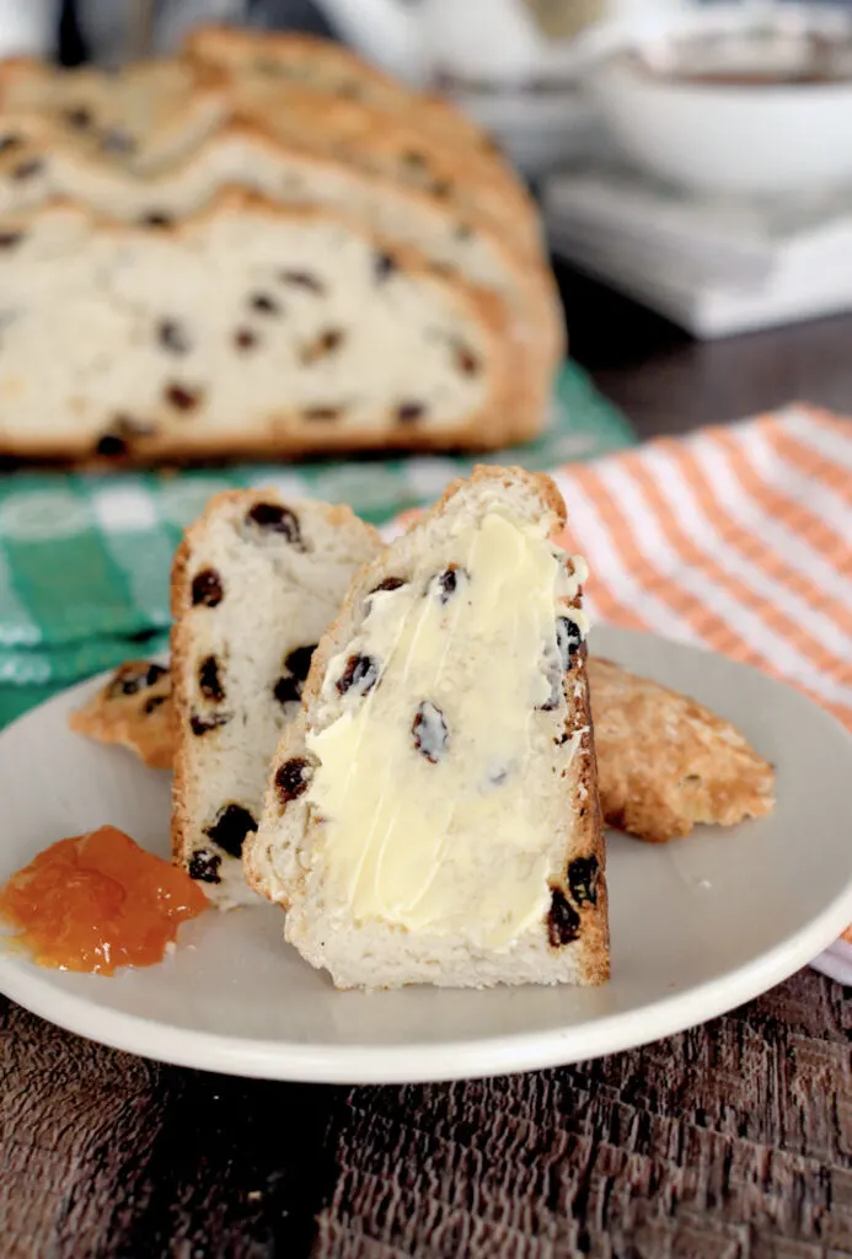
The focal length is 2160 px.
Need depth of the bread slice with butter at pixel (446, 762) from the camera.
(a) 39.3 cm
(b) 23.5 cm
a
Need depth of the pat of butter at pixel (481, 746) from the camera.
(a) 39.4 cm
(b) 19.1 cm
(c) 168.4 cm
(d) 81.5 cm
a
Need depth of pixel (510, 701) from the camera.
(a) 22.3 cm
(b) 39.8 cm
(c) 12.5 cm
b
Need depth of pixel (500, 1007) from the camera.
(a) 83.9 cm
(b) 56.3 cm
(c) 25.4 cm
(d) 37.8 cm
d
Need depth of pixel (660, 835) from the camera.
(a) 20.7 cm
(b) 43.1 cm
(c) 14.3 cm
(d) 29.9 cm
b
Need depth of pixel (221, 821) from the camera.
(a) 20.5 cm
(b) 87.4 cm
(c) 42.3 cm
c
